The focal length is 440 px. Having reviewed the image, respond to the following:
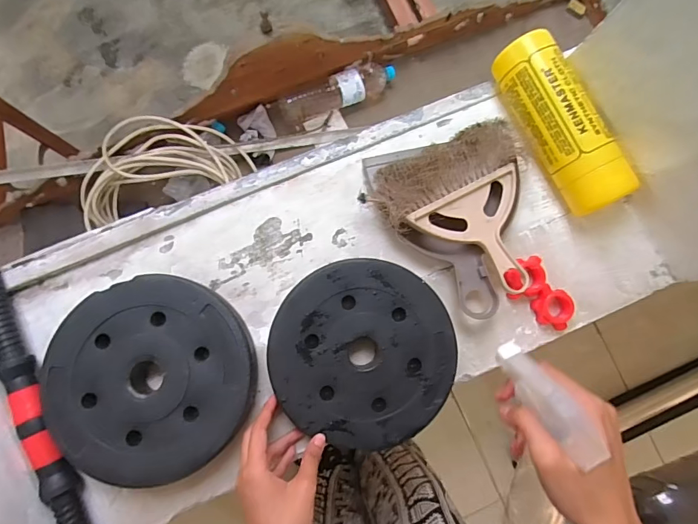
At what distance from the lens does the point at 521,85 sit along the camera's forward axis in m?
0.45

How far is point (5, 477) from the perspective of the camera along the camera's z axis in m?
0.37

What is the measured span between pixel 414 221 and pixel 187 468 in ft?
1.02

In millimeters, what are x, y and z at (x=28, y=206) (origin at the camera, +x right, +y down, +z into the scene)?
(-784, -137, 1078)

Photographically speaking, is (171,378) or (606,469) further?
(171,378)

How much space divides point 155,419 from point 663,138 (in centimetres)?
52.6

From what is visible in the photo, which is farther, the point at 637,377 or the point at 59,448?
the point at 637,377

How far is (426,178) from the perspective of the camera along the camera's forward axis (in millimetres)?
436

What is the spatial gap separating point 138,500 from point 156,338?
0.16 meters

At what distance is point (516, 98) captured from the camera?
0.47 m

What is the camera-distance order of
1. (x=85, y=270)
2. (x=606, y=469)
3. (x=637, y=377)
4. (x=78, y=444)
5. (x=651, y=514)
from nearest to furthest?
(x=606, y=469) → (x=78, y=444) → (x=85, y=270) → (x=651, y=514) → (x=637, y=377)

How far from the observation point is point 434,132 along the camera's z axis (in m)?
0.49

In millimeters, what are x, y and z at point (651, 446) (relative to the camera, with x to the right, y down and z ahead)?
(707, 431, 1029)

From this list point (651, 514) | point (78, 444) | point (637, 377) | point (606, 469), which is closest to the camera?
point (606, 469)

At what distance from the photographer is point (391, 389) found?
0.42m

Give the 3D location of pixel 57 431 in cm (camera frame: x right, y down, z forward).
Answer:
(-25.8, 15.0, 39.1)

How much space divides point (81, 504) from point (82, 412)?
87mm

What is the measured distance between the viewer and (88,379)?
400 millimetres

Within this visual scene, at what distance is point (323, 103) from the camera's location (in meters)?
1.08

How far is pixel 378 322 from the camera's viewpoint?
429 millimetres

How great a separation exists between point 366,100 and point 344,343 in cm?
88.1

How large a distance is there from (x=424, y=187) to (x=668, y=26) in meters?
0.23

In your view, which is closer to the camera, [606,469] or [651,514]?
[606,469]
